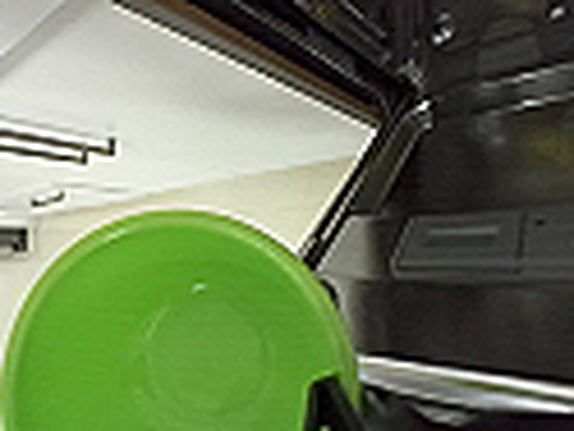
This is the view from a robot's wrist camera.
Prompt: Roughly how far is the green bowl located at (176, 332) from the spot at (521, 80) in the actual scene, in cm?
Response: 62.5

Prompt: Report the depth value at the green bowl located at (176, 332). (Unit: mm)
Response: 187

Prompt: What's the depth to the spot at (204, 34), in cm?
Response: 44.2

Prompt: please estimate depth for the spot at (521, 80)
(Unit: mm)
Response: 606

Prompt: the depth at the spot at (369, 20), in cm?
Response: 68.0

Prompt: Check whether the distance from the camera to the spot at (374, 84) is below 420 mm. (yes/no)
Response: No

